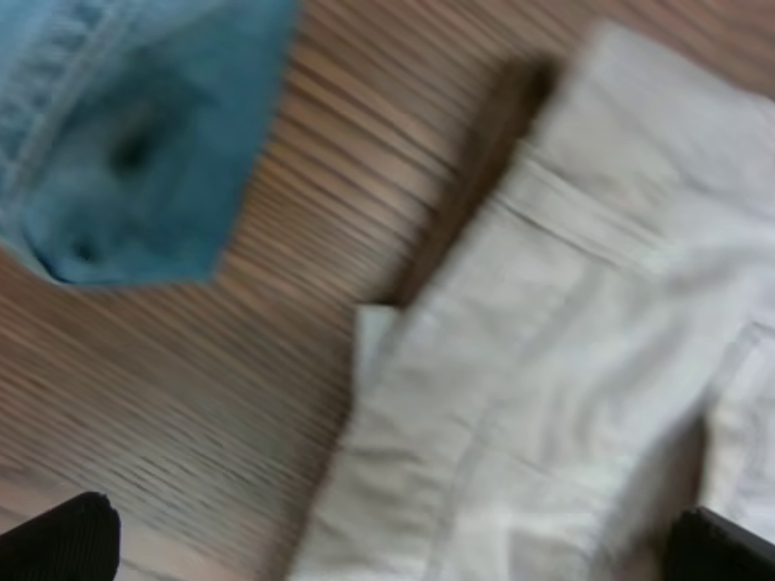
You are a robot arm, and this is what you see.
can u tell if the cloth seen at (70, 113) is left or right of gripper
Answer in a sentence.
The cloth seen at (70, 113) lies to the gripper's left.
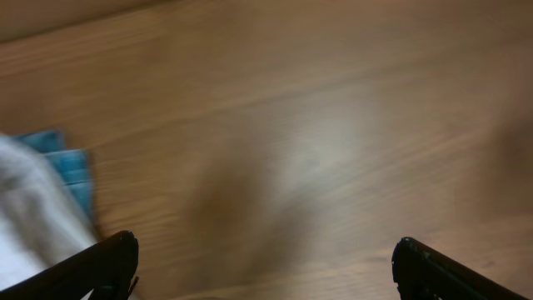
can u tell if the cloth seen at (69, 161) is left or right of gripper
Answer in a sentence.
The cloth seen at (69, 161) lies to the gripper's left.
